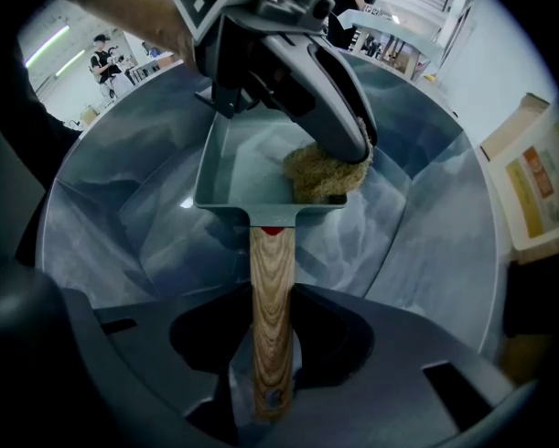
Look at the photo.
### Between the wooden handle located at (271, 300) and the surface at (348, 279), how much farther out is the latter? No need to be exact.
48mm

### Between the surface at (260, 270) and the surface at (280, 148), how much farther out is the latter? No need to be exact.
82mm

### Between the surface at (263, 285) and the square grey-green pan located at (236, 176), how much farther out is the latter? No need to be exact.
70mm

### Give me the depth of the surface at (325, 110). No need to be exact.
65mm

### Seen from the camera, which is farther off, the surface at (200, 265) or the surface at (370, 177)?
The surface at (370, 177)

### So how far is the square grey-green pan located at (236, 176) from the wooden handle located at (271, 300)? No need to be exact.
151mm

